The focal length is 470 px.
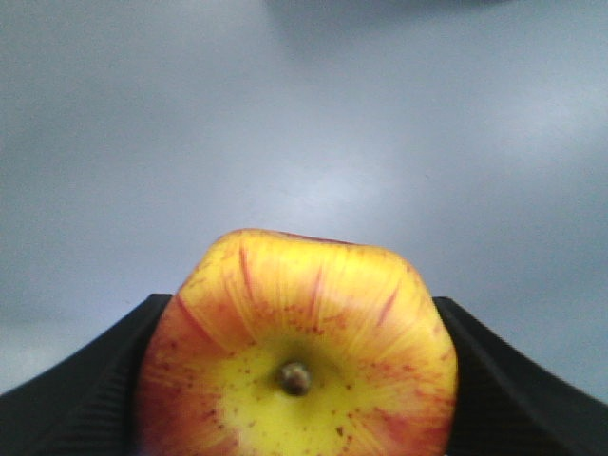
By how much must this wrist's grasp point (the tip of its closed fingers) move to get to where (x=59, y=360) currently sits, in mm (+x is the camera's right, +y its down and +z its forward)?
(-978, 570, 1798)

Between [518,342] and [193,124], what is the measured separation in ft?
5.268

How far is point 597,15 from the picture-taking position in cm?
209.1

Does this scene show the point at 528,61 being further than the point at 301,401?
Yes

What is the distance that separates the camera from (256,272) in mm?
92

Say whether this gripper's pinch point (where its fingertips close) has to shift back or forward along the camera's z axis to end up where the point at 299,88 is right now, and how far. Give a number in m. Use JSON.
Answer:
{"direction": "forward", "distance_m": 0.954}

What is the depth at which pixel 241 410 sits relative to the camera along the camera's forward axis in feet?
0.297

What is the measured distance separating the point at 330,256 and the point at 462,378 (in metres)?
0.037

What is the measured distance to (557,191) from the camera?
1124 mm

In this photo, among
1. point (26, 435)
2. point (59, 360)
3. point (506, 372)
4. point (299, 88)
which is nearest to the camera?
point (26, 435)

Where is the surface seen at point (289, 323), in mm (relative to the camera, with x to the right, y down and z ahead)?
(-2, 21, 91)

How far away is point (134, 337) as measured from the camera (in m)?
0.093

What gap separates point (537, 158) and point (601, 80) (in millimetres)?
1142

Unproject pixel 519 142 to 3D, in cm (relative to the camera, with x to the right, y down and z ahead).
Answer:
(60.0, -19.5, 130.7)

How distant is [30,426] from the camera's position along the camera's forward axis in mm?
63

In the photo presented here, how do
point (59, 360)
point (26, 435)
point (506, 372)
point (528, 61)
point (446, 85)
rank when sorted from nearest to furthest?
point (26, 435)
point (506, 372)
point (446, 85)
point (528, 61)
point (59, 360)

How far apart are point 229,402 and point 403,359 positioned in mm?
34

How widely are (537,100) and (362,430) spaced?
1634 millimetres

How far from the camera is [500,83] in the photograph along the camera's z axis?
1.432 metres

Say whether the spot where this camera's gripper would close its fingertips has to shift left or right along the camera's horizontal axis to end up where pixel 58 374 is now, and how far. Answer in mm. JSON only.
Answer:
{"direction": "left", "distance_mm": 41}

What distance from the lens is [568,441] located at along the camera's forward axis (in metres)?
0.062

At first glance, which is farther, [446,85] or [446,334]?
[446,85]

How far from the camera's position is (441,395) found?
0.094 metres

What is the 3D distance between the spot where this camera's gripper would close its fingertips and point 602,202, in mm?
1681

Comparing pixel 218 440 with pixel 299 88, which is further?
pixel 299 88

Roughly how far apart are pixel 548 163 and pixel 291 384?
4.321ft

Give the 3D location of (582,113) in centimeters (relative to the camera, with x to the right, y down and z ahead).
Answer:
(121.1, -42.7, 204.3)
